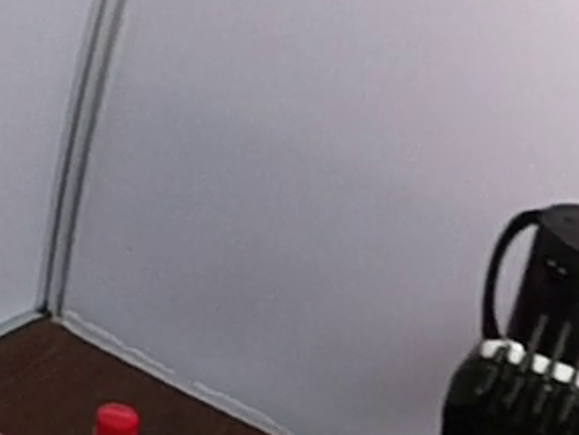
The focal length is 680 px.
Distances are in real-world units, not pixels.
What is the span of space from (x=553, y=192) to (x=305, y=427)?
403 mm

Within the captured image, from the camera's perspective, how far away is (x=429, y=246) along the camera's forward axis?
2.322ft

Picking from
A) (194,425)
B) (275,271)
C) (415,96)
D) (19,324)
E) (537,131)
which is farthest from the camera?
(19,324)

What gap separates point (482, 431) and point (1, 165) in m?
0.721

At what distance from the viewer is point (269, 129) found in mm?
757

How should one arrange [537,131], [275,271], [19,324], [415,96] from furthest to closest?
[19,324] > [275,271] > [415,96] > [537,131]

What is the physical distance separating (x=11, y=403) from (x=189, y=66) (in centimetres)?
42.5

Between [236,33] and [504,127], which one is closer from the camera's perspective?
[504,127]

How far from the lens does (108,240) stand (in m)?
0.868

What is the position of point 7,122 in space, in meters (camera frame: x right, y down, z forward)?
(-0.318, -0.112, 0.726)

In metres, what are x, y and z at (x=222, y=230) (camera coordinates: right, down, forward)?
(-0.078, 0.015, 0.800)

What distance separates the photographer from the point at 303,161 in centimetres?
74.8

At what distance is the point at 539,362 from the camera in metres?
0.137

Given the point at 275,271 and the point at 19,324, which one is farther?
the point at 19,324

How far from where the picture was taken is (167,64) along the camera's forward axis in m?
0.794

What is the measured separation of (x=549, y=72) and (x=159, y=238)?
491 mm

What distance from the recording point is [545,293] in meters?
0.210

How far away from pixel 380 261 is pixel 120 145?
0.355 metres

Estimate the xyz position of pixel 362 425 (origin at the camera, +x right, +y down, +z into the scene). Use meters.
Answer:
(0.084, 0.243, 0.768)

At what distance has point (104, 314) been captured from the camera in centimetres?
89.2

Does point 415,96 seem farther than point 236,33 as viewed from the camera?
No

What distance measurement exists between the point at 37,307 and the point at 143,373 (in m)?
0.206

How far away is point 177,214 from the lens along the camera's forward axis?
821mm
